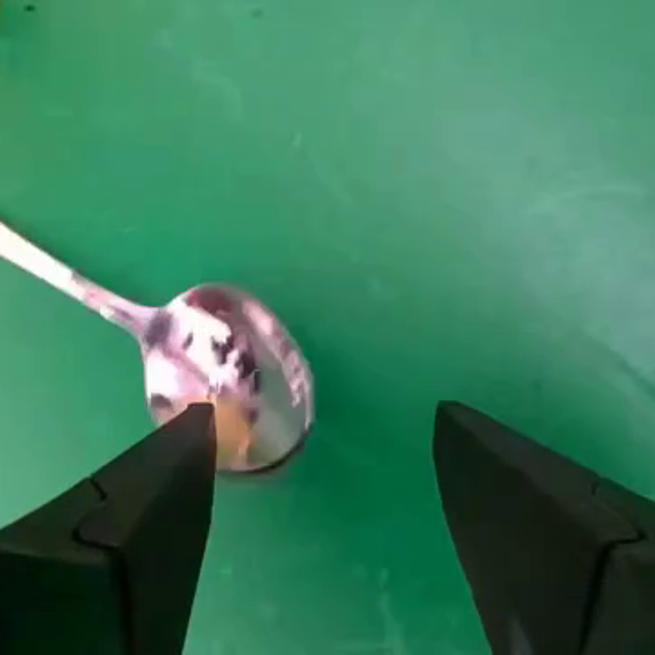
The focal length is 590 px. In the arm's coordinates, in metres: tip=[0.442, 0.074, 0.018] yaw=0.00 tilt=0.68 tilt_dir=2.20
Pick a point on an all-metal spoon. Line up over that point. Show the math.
All-metal spoon: pixel (221, 353)
Where the gripper would land: (348, 432)
Error right in the picture: about -0.022 m
Error up in the picture: about 0.016 m
Picture right, in the arm's axes = (cos(yaw), sin(yaw)) = (cos(0.00), sin(0.00)) = (1.000, 0.000)
Picture up, in the arm's axes = (-sin(yaw), cos(yaw)) = (0.000, 1.000)
Move = error right * picture right + error up * picture up = -0.022 * (1.000, 0.000) + 0.016 * (0.000, 1.000) = (-0.022, 0.016) m
New position = tip + move = (0.442, 0.074) + (-0.022, 0.016) = (0.420, 0.090) m
Length of the move = sqrt((-0.022)^2 + 0.016^2) = 0.027 m
Lined up to begin with (within 0.02 m)? 0.027 >= 0.02, so no
